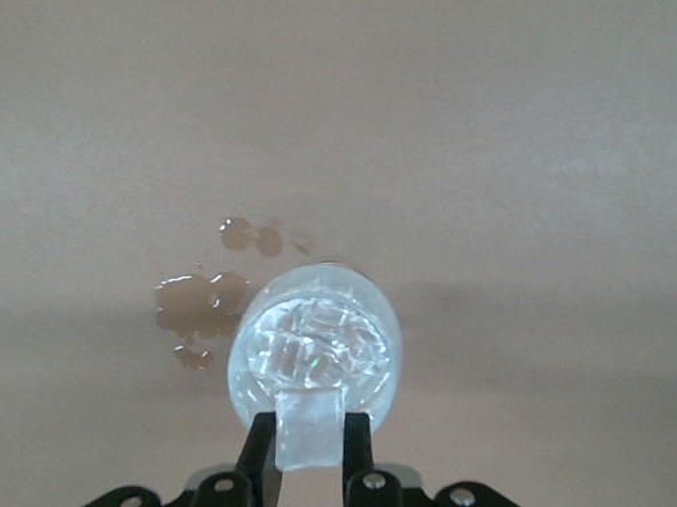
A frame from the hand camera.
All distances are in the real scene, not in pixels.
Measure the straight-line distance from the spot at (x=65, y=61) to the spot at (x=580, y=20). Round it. Looks like 15 inches.
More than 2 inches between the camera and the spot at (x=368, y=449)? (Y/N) Y
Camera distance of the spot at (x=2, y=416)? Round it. Estimated at 16 inches.
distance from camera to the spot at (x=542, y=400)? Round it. That's 15 inches.
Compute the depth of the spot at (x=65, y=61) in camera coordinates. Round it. Its depth is about 15 inches.
